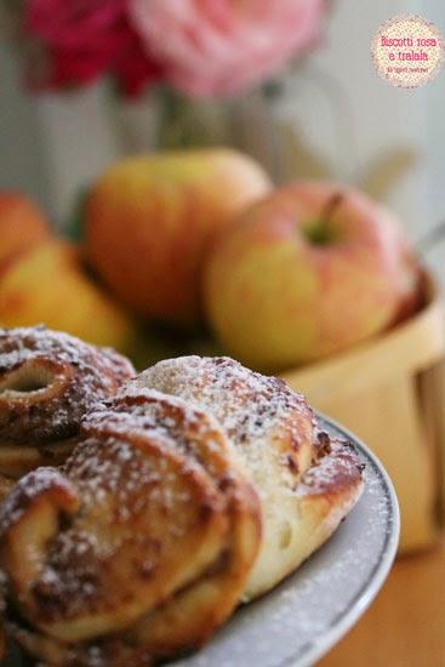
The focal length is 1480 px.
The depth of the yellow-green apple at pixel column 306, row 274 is 58.1 cm.
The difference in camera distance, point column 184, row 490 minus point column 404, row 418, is -25.4 cm.
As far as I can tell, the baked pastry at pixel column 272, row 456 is 37.6 cm from the camera.
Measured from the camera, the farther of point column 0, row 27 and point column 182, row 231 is point column 0, row 27.
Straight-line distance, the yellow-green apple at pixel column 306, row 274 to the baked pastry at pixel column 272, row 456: 21.4 cm.
